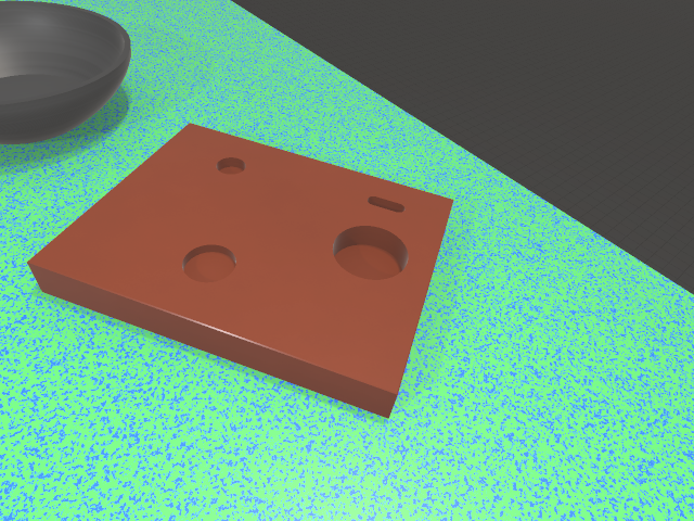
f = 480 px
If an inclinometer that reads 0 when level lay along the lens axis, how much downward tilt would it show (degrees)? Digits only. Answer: 45
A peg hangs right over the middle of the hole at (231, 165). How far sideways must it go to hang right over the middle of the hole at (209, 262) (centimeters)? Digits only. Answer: 8
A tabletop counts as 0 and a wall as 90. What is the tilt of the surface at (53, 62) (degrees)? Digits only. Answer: 42
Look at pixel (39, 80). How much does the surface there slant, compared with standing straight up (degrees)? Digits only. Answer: 90
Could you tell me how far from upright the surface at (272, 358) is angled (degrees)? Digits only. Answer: 0
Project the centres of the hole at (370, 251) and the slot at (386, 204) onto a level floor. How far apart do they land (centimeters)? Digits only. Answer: 4
